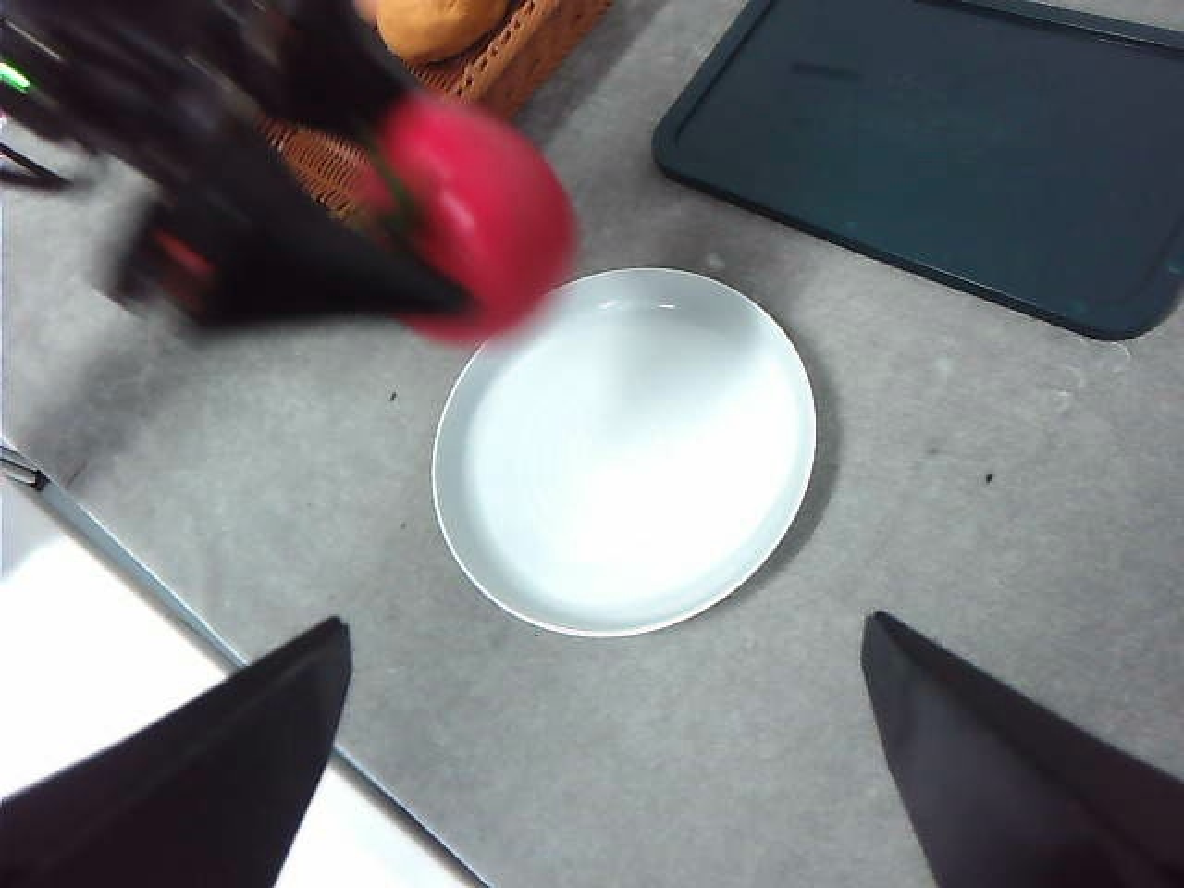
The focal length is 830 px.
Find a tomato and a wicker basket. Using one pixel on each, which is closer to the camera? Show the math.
Tomato: at (494, 222), depth ≈ 23.6 cm
Wicker basket: at (507, 65), depth ≈ 47.1 cm
Depths: 23.6 < 47.1
Answer: tomato
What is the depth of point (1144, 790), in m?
0.075
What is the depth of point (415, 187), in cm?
24.0
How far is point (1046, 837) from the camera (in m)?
0.080
